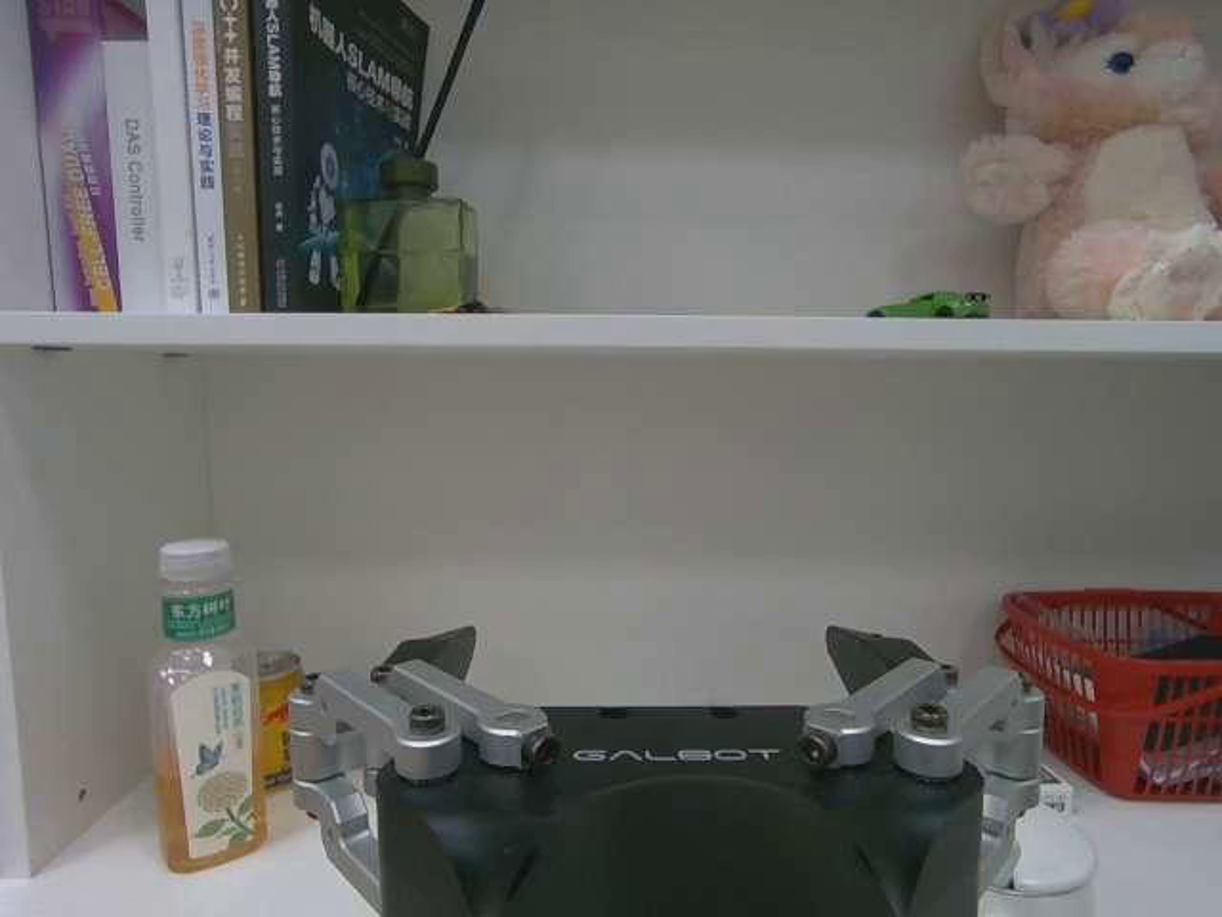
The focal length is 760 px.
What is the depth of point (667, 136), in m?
0.650
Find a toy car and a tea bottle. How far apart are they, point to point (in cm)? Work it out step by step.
Toy car: pixel (930, 304), depth ≈ 50.7 cm
Tea bottle: pixel (205, 702), depth ≈ 46.3 cm
Difference in the image plane ≈ 53.2 cm
Depth difference = 50.7 - 46.3 = 4.4 cm
Straight-line distance = √(difference in the image plane² + depth difference²) = √(53.2² + 4.4²) = 53.4 cm
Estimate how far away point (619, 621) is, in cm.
70.0
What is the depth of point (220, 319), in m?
0.441
